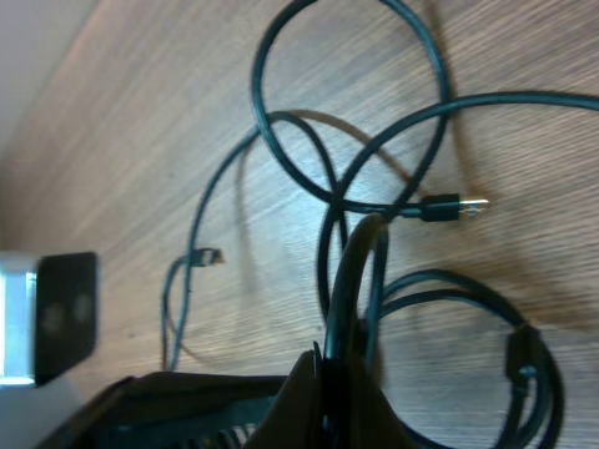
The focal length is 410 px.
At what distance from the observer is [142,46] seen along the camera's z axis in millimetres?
388

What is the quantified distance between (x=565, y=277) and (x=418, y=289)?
75 millimetres

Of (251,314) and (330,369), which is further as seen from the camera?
(251,314)

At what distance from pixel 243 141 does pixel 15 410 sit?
0.214m

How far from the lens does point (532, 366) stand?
170 mm

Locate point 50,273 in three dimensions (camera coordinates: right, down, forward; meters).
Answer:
(-0.084, 0.017, 0.143)

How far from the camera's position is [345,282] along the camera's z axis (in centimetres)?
9.0

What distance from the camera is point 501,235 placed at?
19.3cm

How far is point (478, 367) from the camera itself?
20.7 cm

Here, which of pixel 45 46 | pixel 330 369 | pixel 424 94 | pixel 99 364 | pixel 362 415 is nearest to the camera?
pixel 362 415

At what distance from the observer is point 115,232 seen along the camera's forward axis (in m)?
0.461

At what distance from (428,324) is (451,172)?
0.086m

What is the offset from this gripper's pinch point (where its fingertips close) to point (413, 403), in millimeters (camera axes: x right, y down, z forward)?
(60, 72, 141)

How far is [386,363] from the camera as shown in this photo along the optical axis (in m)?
0.246

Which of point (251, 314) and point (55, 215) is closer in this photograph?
point (251, 314)

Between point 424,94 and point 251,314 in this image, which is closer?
point 424,94

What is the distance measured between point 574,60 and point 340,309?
0.163 m

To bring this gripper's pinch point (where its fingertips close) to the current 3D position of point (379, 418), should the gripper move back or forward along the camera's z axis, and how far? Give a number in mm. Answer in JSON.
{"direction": "back", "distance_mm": 33}

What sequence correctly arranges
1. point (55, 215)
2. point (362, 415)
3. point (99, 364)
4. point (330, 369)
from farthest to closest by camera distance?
point (55, 215), point (99, 364), point (330, 369), point (362, 415)

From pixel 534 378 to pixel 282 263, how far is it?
0.574 ft

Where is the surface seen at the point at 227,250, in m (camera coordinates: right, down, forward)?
(-0.057, 0.021, 0.335)

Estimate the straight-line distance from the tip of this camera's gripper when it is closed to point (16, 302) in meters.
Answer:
0.104

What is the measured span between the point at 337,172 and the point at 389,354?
11.7 centimetres

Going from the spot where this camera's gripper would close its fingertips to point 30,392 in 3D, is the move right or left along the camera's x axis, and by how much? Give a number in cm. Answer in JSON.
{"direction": "left", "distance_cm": 10.5}

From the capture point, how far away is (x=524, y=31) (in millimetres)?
177

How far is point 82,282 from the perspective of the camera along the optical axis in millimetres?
164

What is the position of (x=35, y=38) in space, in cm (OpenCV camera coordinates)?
(-28.9, -20.6, 46.8)
